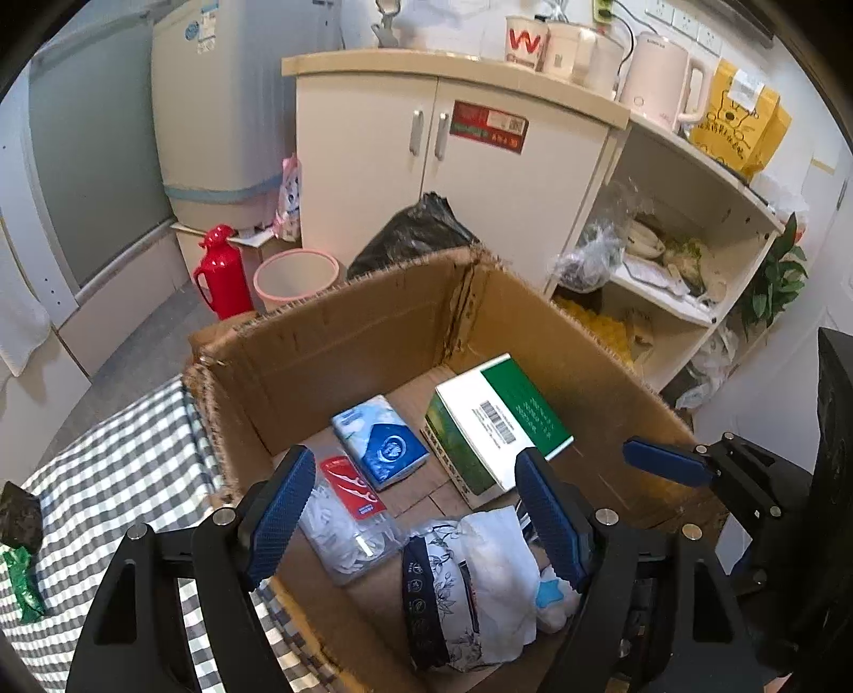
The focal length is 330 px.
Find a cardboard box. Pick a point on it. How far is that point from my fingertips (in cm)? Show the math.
Where the fingertips would meet: at (413, 451), depth: about 13.1 cm
Cardboard box: at (487, 415), depth: about 23.1 cm
Ahead = object depth - fingertip depth = 23.1 - 13.1 = 10.0 cm
Right of the fingertips: about 5.3 cm
Down from the fingertips: about 0.0 cm
Distance = sqrt(ahead^2 + right^2 + down^2) = sqrt(10.0^2 + 5.3^2 + 0.0^2) = 11.3 cm
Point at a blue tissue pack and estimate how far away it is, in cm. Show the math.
Pixel: (377, 438)
Edges: (354, 406), (406, 476)
Apparent size = sqrt((406 - 354)^2 + (476 - 406)^2) = 87 px
Physical size: about 7.5 cm
Depth = focal length * physical size / apparent size = 330 * 7.5 / 87 = 28.4 cm
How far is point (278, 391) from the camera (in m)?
0.216
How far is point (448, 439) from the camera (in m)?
0.249
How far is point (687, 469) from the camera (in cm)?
12.2
